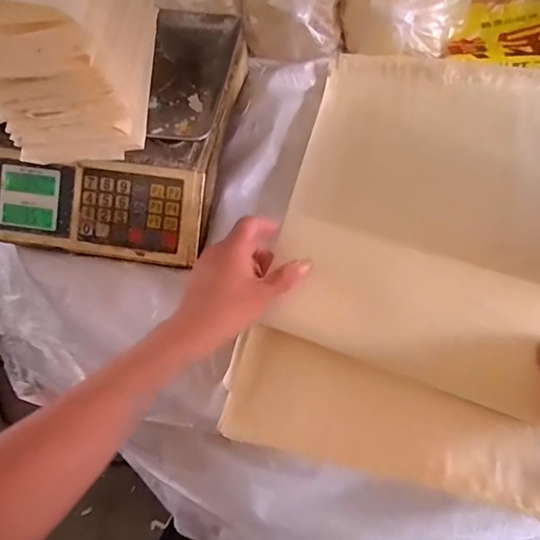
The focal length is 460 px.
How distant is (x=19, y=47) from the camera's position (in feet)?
1.18

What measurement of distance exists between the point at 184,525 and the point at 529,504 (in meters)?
0.32

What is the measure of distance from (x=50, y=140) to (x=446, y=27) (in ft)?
1.71

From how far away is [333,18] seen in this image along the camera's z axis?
608 mm

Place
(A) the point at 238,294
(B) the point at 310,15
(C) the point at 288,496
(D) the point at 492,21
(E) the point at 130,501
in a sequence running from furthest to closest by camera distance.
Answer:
(E) the point at 130,501, (D) the point at 492,21, (B) the point at 310,15, (C) the point at 288,496, (A) the point at 238,294

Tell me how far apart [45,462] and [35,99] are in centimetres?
29.9

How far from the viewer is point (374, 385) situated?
0.41m

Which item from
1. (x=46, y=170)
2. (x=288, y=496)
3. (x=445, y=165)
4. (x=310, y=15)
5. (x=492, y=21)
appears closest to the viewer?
(x=288, y=496)

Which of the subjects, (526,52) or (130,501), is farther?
(130,501)

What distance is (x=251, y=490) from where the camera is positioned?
0.43 m

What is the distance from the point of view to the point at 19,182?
482 mm

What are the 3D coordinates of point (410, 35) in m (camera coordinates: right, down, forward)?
(0.180, -0.302, 0.585)

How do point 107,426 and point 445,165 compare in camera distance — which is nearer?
point 107,426

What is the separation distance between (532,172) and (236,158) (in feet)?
1.10

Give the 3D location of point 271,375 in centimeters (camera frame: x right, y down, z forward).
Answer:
(0.1, 9.2, 41.4)

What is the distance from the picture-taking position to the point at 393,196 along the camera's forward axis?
504 millimetres

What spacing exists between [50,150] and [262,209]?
225 mm

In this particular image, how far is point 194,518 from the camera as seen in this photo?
47.2 centimetres

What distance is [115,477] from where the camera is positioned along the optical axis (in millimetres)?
931

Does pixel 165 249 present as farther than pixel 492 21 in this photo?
No

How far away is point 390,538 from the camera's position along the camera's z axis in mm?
418

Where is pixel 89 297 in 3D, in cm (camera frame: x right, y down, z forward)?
(-18.5, 2.8, 47.2)

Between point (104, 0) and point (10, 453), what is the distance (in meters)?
0.37
